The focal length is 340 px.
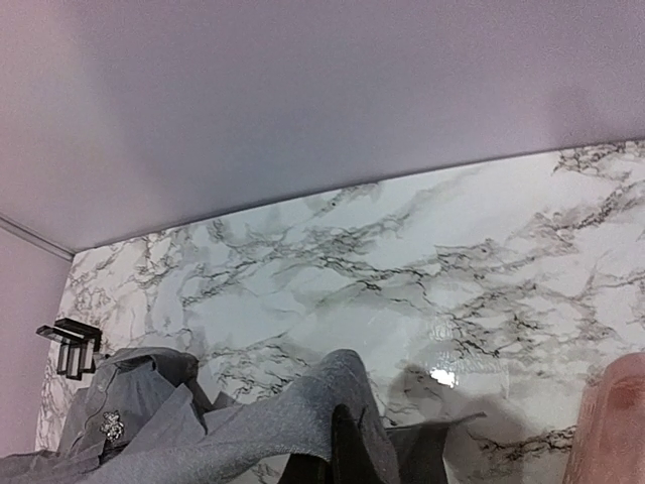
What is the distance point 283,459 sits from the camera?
0.25 m

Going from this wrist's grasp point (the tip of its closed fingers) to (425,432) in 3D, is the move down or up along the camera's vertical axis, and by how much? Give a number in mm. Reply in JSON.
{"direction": "down", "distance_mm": 83}

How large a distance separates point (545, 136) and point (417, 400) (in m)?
0.23

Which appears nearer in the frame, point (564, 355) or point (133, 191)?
point (564, 355)

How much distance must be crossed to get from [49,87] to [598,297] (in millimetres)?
491

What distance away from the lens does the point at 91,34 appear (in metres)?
0.18

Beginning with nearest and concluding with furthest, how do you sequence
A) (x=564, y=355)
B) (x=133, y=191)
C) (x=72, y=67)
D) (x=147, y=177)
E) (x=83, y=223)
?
(x=564, y=355)
(x=72, y=67)
(x=147, y=177)
(x=133, y=191)
(x=83, y=223)

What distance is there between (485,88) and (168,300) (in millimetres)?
432

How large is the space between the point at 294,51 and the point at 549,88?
0.591ft

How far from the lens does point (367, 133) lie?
0.27 metres

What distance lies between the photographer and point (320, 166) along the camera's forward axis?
324 millimetres

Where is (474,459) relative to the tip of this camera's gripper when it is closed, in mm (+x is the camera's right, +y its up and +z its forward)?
(101, -96, 93)

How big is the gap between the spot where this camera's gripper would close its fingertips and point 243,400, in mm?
244

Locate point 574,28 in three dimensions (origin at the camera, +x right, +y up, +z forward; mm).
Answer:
(153, 129, 143)

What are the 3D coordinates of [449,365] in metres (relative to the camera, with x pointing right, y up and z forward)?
(0.090, -0.090, 0.225)

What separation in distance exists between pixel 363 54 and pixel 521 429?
0.27 meters

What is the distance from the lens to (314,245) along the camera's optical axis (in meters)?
0.34

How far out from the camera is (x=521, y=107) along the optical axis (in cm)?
21.4

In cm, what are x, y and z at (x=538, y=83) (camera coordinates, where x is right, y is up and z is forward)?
(14.9, 10.9, 19.0)

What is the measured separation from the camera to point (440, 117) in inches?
9.51

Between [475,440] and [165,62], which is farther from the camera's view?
[165,62]

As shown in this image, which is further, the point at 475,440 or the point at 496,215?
the point at 496,215

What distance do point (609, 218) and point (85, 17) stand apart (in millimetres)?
415

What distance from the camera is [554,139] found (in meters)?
0.23

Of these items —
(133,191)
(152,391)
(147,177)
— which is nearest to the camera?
(152,391)

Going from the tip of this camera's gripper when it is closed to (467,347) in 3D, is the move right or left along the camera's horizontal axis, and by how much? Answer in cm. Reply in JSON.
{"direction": "right", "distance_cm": 10.1}

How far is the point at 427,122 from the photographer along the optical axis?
0.25 meters
